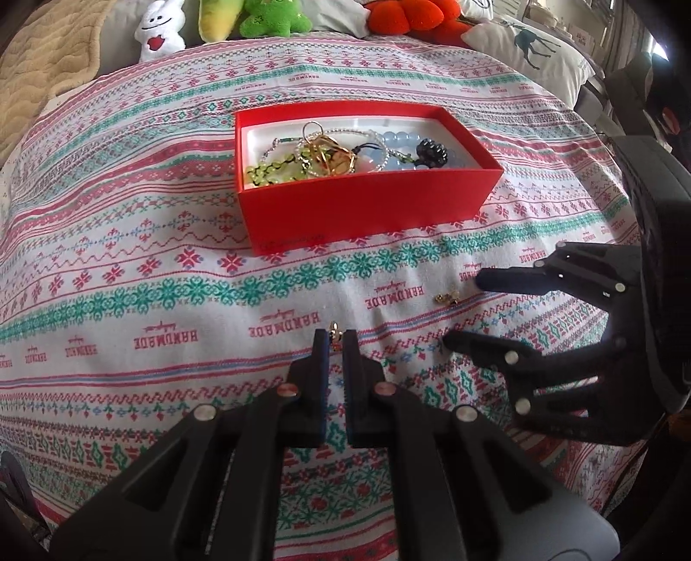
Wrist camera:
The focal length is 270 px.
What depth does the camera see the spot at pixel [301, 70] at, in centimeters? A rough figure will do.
The distance between the lens and the spot at pixel [301, 70] is 28 centimeters.
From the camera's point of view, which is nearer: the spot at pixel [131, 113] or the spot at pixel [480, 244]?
The spot at pixel [131, 113] and the spot at pixel [480, 244] differ in depth, and the closer of them is the spot at pixel [480, 244].
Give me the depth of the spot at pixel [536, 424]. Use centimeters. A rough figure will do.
Along the camera's viewing axis, the spot at pixel [536, 424] is 7 centimeters out.
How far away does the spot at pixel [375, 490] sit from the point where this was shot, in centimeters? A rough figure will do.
The camera's distance to the spot at pixel [375, 490] comes out to 9 centimeters.
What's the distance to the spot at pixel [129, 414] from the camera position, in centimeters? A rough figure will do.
The spot at pixel [129, 414] has a depth from the camera of 10 centimeters.
